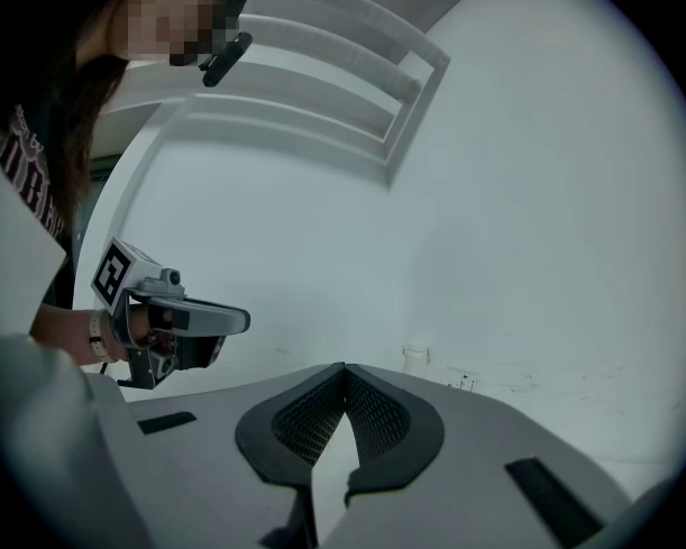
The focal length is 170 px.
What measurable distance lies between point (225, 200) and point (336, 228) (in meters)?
0.35

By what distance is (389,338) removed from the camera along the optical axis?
55.6cm

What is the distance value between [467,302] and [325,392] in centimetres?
41.2

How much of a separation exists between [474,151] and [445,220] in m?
0.22

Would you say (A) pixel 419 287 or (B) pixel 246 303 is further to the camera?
(A) pixel 419 287

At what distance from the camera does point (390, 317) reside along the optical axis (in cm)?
57.3

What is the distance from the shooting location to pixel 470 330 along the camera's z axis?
1.085 feet

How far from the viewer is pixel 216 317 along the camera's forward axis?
0.13 metres

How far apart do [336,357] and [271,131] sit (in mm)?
826

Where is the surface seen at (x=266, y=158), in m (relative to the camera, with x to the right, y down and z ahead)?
(-0.259, -0.392, 0.485)

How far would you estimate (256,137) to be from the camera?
48.0cm

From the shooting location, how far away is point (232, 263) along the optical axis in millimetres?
406

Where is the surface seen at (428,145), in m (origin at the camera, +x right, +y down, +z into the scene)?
(0.303, -0.465, 0.486)

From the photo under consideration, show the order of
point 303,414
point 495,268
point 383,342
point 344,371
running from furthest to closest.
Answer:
point 383,342 > point 495,268 > point 344,371 > point 303,414

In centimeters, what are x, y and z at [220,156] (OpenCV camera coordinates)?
(-39.9, -38.6, 42.0)

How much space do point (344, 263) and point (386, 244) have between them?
0.20 metres

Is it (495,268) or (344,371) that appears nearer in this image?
(344,371)

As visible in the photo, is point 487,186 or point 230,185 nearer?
point 487,186

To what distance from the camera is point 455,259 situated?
395mm

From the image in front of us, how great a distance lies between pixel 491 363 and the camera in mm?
269

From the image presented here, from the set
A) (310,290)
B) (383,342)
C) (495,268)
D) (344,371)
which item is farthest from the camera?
(383,342)

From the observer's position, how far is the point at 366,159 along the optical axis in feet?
2.19

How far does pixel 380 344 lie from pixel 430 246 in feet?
1.16
